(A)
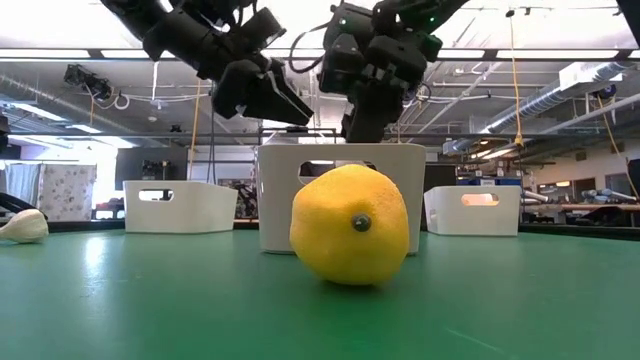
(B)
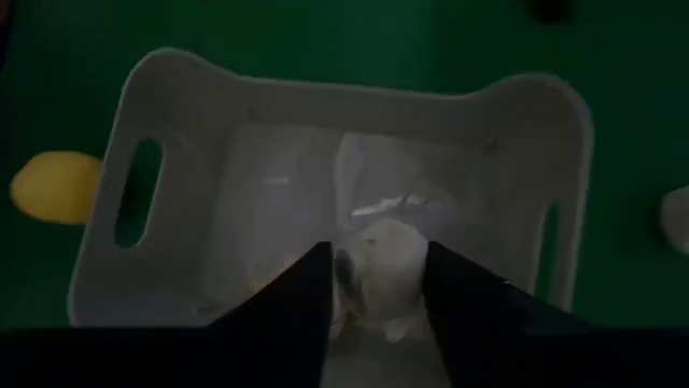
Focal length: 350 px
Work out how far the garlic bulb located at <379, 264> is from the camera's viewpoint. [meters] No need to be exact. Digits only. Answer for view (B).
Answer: 0.10
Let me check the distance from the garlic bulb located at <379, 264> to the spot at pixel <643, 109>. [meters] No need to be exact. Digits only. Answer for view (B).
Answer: 0.18
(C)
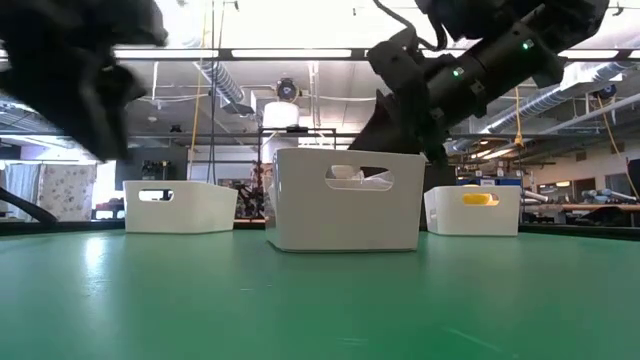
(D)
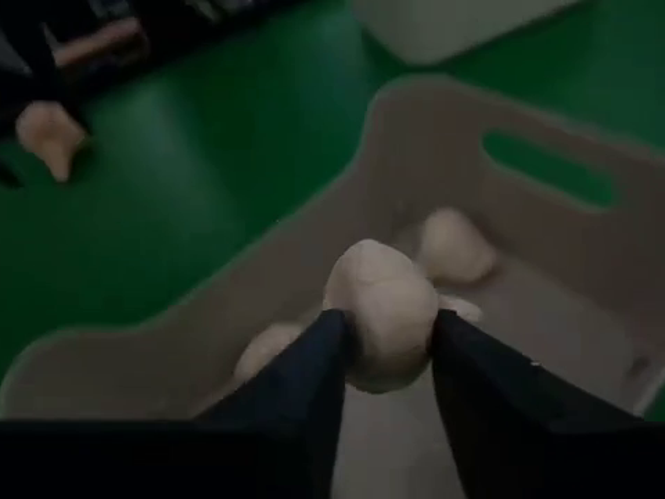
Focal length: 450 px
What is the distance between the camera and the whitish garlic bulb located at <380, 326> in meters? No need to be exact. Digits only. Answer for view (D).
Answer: 0.09
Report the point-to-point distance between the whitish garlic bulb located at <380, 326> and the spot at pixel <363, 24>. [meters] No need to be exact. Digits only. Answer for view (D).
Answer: 0.37
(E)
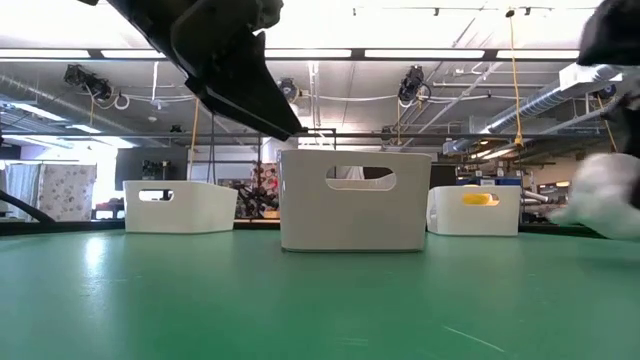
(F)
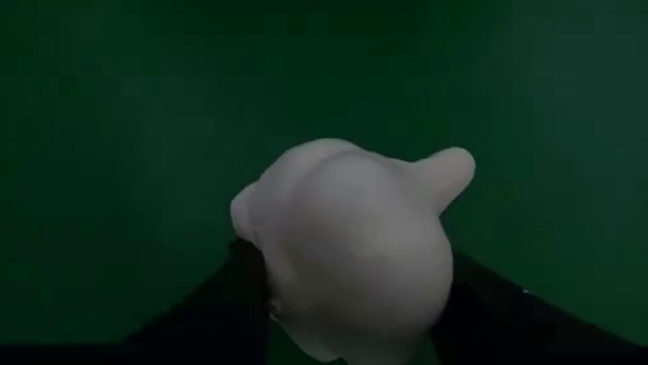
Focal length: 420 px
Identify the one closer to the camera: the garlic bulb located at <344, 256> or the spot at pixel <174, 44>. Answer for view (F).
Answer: garlic bulb located at <344, 256>
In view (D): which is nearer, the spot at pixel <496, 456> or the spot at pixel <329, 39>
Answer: spot at pixel <496, 456>
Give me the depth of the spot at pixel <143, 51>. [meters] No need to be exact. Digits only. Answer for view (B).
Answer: 0.27
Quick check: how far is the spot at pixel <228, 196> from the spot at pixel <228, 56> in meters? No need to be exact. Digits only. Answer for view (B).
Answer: 0.10
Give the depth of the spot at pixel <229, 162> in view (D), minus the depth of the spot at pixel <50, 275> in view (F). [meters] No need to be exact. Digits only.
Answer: 0.19
